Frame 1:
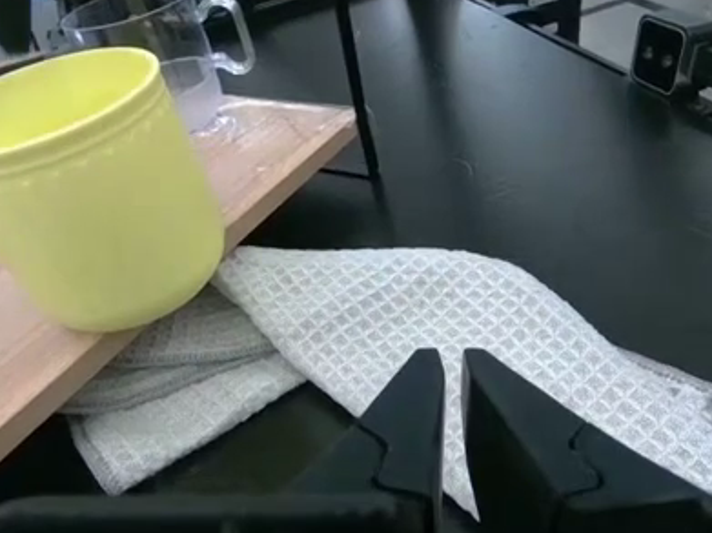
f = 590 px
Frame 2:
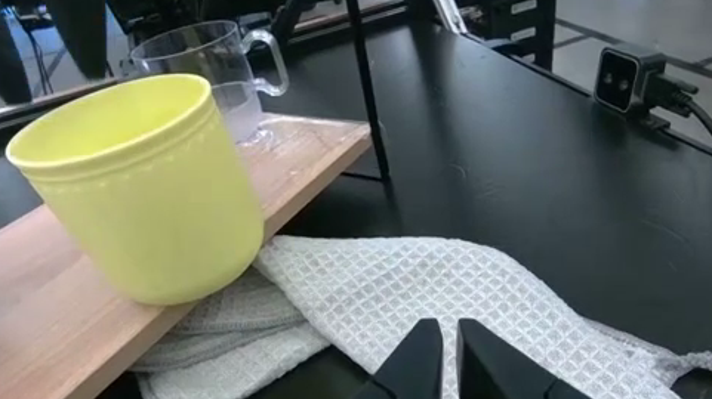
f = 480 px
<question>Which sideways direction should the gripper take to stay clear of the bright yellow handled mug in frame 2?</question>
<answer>Right.</answer>
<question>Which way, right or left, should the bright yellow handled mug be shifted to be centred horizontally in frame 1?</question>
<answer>Right.</answer>
